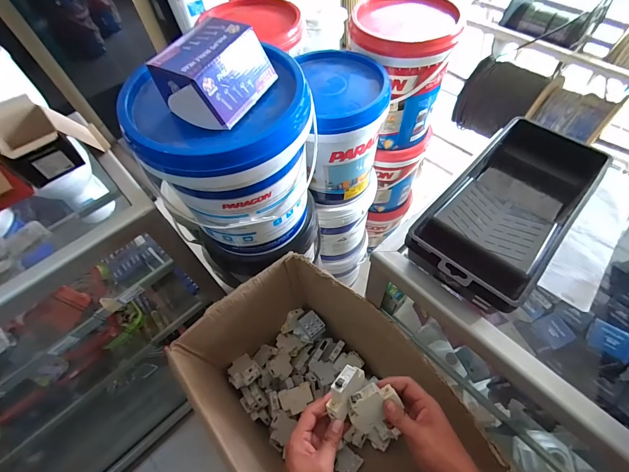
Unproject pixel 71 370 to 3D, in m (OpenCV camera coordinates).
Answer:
(-0.638, 0.353, 0.819)

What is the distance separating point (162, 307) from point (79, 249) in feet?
2.309

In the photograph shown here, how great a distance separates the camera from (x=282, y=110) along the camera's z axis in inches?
19.81

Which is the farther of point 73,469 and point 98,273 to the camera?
point 73,469

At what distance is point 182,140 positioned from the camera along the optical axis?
46.8cm

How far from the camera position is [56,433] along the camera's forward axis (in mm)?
888

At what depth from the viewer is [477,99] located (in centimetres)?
137.8

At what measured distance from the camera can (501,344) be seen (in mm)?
390

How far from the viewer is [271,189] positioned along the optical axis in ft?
1.796

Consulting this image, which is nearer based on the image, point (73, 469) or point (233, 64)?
point (233, 64)

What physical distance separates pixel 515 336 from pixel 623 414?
0.184m

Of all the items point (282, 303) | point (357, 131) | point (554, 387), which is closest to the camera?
point (554, 387)

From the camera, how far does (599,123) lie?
1101 millimetres

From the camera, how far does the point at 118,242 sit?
1.888ft

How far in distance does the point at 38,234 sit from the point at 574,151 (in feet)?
3.662

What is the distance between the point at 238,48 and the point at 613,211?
636 mm

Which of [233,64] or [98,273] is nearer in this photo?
[233,64]

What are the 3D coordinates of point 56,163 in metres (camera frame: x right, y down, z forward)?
(-0.497, -0.139, 0.611)

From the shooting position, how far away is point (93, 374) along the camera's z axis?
1.005 meters

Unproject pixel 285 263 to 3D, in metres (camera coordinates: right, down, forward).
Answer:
(-0.066, 0.063, 0.697)

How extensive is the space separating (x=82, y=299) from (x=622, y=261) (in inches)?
44.47

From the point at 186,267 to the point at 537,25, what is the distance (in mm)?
1684

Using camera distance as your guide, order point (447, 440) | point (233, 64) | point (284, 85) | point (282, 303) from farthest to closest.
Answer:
point (282, 303), point (284, 85), point (233, 64), point (447, 440)
